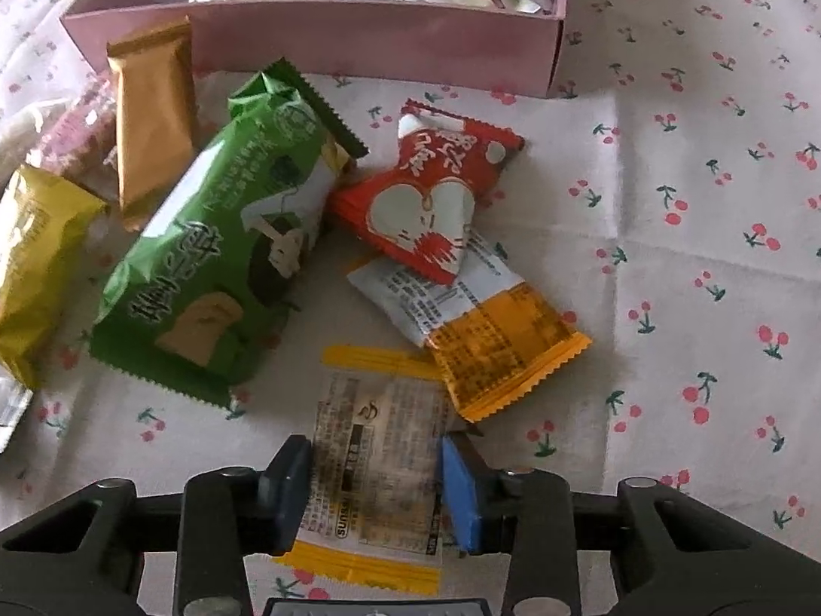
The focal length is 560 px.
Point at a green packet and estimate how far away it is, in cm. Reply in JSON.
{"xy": [190, 303], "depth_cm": 16.2}
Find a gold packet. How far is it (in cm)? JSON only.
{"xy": [153, 61], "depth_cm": 21.6}
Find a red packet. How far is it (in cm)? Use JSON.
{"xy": [413, 211], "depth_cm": 18.8}
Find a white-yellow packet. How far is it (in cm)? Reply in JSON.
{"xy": [370, 521], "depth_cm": 14.3}
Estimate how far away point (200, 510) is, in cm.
7.9
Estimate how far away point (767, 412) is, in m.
0.161
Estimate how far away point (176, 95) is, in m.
0.212
